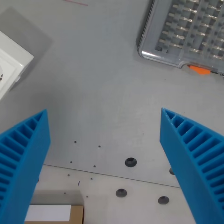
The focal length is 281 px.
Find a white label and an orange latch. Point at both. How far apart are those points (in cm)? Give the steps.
White label: at (53, 213), depth ≈ 44.3 cm
Orange latch: at (199, 70), depth ≈ 34.6 cm
Offset across the image ≈ 28.6 cm
Depth offset = 44.3 - 34.6 = 9.7 cm
Distance = sqrt(offset across the image^2 + depth offset^2) = sqrt(28.6^2 + 9.7^2) = 30.2 cm
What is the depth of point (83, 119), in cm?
39.4
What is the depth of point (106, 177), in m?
0.438
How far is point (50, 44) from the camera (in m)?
0.348
